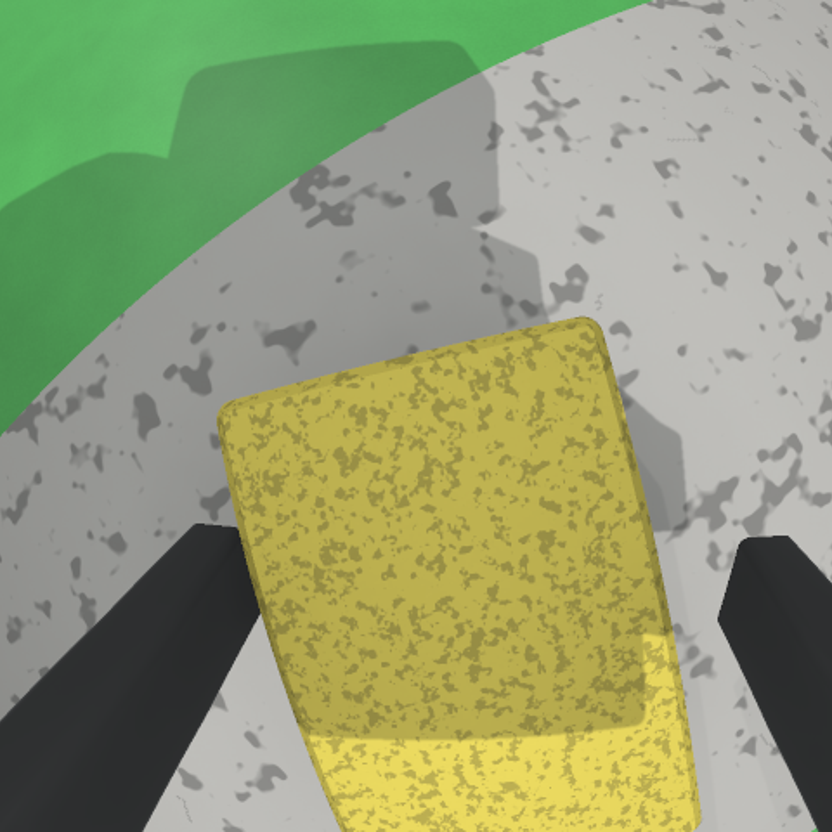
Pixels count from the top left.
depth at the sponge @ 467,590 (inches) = 3
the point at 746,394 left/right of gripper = right
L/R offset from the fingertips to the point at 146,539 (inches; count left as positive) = 3
